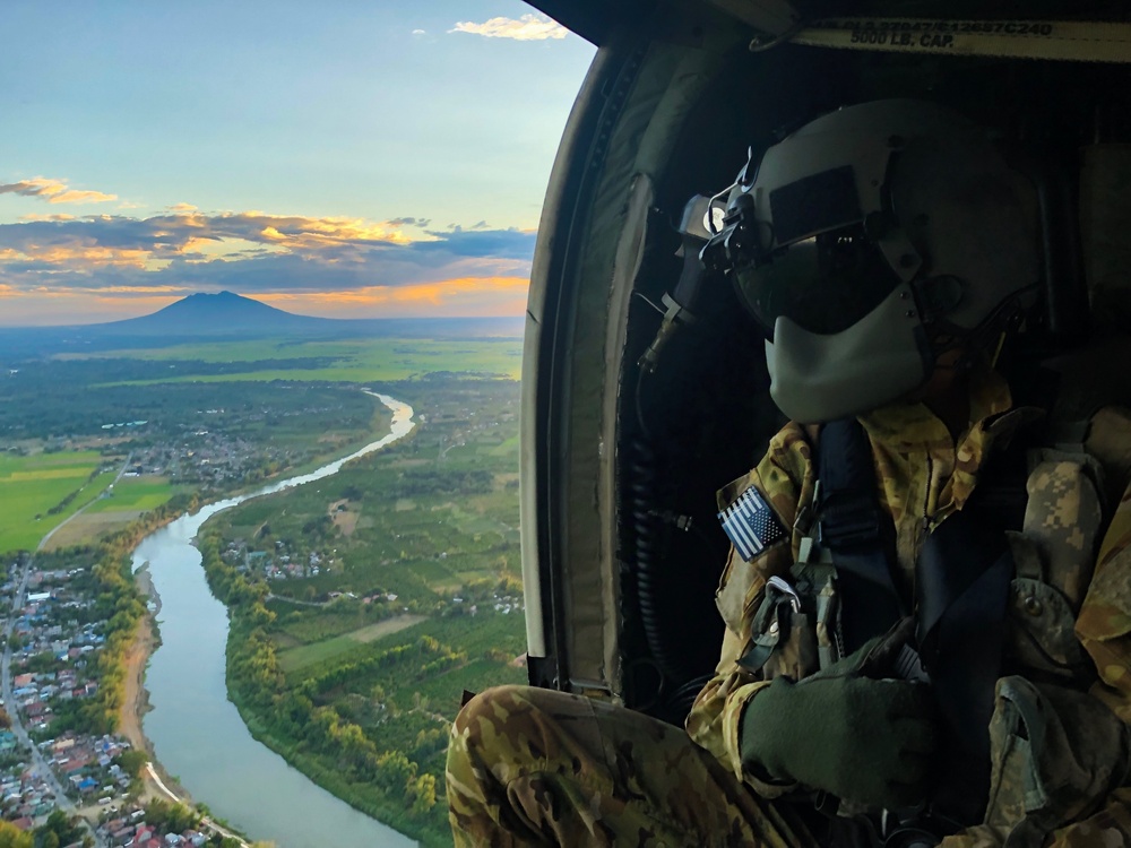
Determine the physical width of the glove. Answer: Probably around 0.4 feet.
Camera distance of the flight helmet? Answer: I'd say 4.0 feet.
the flight helmet broader than 2 feet
Reply YES or NO. Answer: NO
